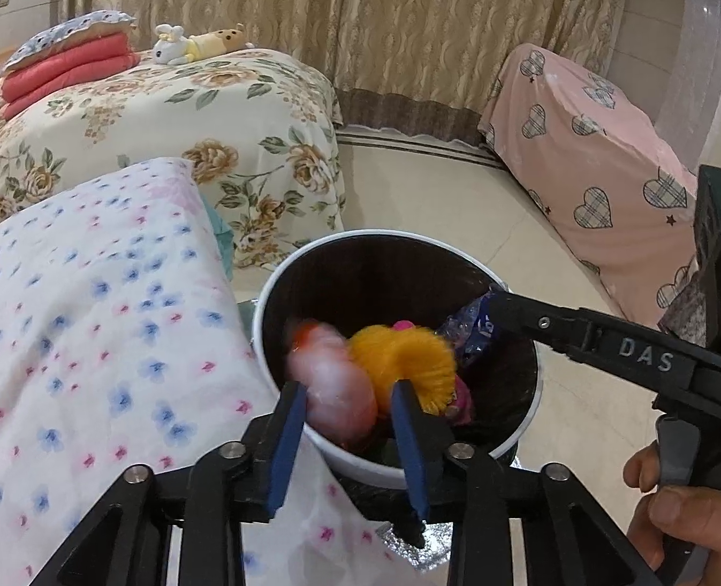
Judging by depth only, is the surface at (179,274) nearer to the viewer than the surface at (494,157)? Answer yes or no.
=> yes
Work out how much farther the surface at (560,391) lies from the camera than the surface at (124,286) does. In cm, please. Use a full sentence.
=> Seen from the camera, the surface at (560,391) lies further off than the surface at (124,286) by about 59.7 centimetres.
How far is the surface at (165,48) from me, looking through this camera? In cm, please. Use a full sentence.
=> The image puts the surface at (165,48) at a depth of 75.7 centimetres.
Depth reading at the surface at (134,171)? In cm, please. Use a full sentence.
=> From the lens, the surface at (134,171) is about 27.5 centimetres away.
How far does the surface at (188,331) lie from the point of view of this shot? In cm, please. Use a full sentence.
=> The surface at (188,331) is at a depth of 15.8 centimetres.
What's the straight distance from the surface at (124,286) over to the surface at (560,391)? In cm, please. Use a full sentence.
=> The direct distance between the surface at (124,286) and the surface at (560,391) works out to 96.6 centimetres.
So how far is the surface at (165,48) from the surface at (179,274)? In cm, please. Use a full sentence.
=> The distance separating the surface at (165,48) and the surface at (179,274) is roughly 115.7 centimetres.
